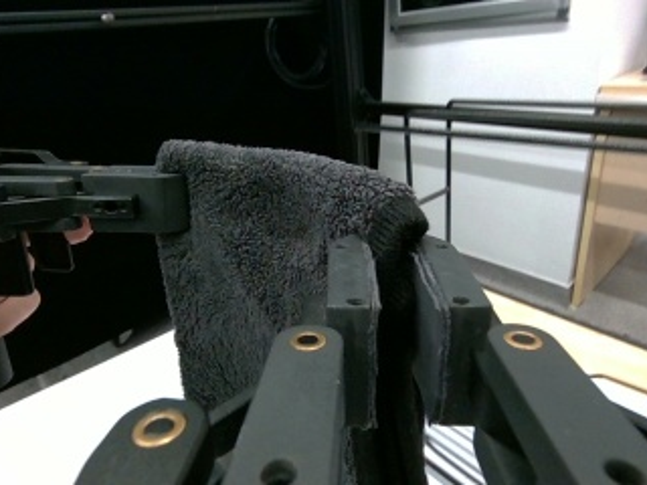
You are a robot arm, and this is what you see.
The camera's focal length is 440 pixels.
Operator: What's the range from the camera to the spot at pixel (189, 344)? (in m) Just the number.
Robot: 0.20
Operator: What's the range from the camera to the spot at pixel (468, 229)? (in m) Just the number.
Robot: 1.70
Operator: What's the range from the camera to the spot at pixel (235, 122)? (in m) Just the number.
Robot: 1.43
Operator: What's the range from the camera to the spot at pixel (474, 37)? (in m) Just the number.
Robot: 1.40
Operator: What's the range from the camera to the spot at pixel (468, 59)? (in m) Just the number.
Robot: 1.44
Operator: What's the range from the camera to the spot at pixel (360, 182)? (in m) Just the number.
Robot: 0.12
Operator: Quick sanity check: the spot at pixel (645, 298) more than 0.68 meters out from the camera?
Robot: Yes
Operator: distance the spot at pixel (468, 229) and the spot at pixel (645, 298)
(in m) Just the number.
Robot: 0.65
